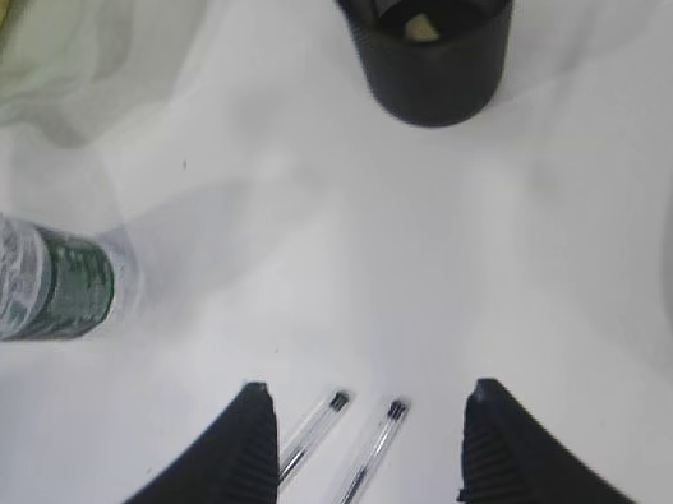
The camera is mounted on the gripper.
- Work out how far the pale eraser at pixel (418,27) is from the camera's viewpoint. Measure in m.
= 0.354
- How far is the pale eraser at pixel (418,27) laterally from where the fingertips are in m?
= right 0.035
- How far is the pale eraser at pixel (418,27) displaced vertically from the end effector's aim, in the end effector frame in m?
= up 0.051
